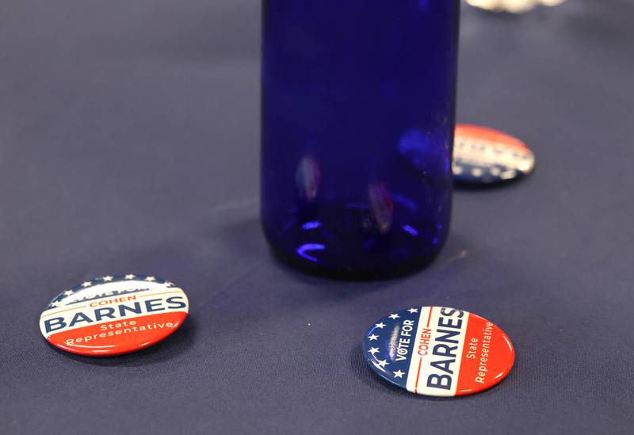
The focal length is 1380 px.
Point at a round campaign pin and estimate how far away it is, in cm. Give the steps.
Location: (114, 315)
Edges: (40, 326), (187, 303)
Span in pixels = sqrt((187 - 40)**2 + (326 - 303)**2) = 149 px
Physical span ~ 5.6 cm
Distance from the camera = focal length * physical span / span in pixels = 1380 * 5.6 / 149 = 51.9 cm
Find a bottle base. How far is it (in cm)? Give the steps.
Location: (353, 271)
Edges: (272, 253), (429, 265)
Span in pixels = sqrt((429 - 272)**2 + (265 - 253)**2) = 157 px
Physical span ~ 6.3 cm
Distance from the camera = focal length * physical span / span in pixels = 1380 * 6.3 / 157 = 55.4 cm
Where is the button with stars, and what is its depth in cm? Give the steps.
Location: (439, 351)
Edges: (363, 345), (513, 359)
Span in pixels = sqrt((513 - 363)**2 + (359 - 345)**2) = 151 px
Physical span ~ 5.5 cm
Distance from the camera = focal length * physical span / span in pixels = 1380 * 5.5 / 151 = 50.3 cm
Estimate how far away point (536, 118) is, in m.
0.715
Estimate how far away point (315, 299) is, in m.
0.541
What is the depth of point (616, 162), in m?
0.665
